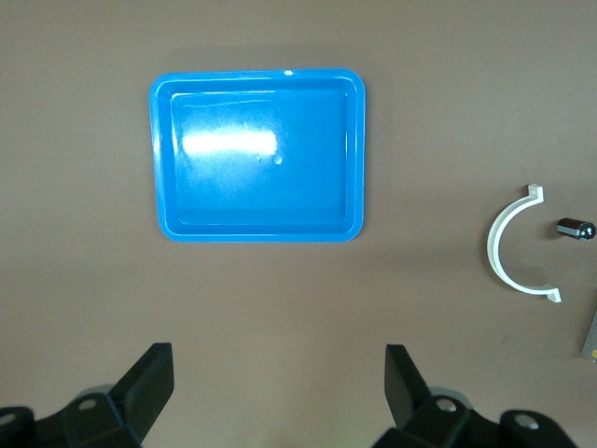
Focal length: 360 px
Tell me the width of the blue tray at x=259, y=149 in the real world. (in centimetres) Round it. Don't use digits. Thirty-three centimetres
